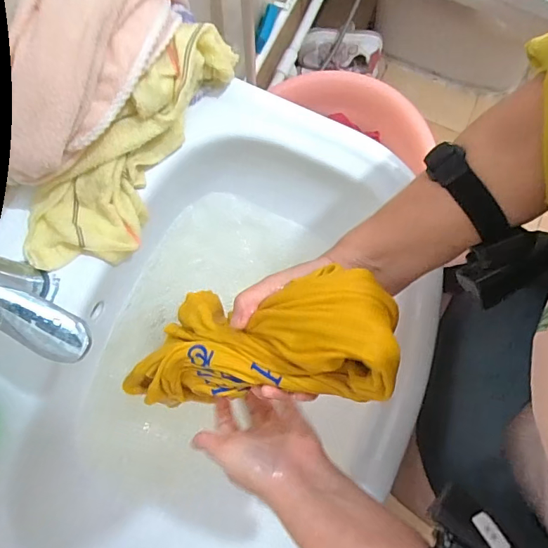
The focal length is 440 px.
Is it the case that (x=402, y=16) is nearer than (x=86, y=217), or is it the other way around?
(x=86, y=217)

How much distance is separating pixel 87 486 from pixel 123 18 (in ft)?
1.474

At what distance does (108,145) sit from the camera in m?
0.401

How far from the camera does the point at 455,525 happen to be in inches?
11.49

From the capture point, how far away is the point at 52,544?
42.3 cm

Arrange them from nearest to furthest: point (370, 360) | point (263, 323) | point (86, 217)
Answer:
point (370, 360)
point (263, 323)
point (86, 217)

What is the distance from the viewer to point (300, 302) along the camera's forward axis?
28.8cm

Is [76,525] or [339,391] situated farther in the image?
[76,525]

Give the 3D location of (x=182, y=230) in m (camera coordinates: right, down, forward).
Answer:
(-0.112, -0.053, 0.536)

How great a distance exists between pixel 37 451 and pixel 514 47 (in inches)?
55.03

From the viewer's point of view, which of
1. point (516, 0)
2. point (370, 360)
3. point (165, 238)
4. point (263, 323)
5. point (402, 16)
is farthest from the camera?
point (402, 16)

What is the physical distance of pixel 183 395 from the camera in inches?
14.63

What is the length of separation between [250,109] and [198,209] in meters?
0.135

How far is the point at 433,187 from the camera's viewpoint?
309mm

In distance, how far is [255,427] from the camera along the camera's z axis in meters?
0.398

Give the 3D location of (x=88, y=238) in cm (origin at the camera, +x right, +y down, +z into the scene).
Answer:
(-17.8, -3.4, 42.3)

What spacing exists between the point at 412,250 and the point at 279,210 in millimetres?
238

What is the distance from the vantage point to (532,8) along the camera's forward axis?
1022 mm

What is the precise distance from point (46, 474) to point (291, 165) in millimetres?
414

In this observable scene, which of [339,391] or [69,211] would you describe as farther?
[69,211]

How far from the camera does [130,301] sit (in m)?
0.515

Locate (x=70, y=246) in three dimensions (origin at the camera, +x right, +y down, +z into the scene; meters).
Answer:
(-0.195, -0.027, 0.423)

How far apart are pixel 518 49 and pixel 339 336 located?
1.275 meters
